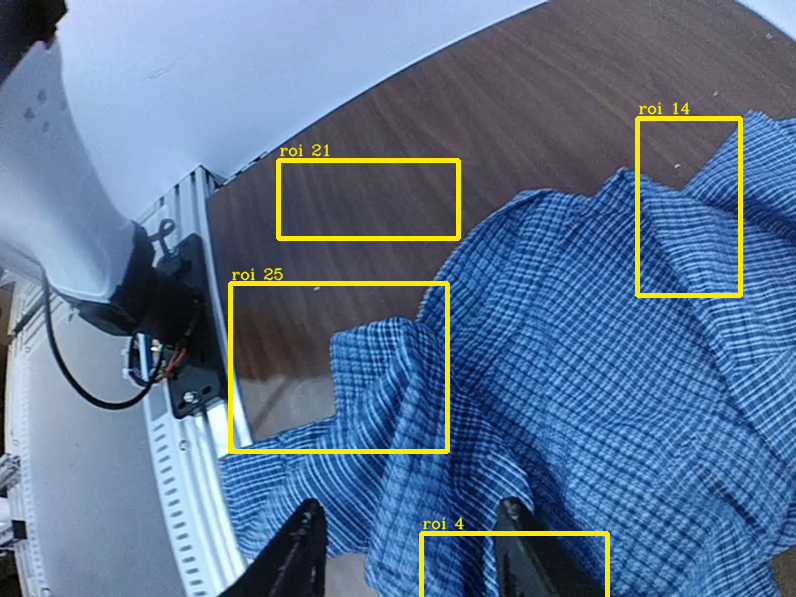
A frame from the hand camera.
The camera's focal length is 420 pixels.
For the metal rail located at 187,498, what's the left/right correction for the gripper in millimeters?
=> left 198
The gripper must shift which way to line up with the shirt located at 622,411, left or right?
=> right
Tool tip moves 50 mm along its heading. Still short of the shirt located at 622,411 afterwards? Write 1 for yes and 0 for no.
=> 1
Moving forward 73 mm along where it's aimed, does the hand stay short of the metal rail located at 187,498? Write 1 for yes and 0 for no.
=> 1
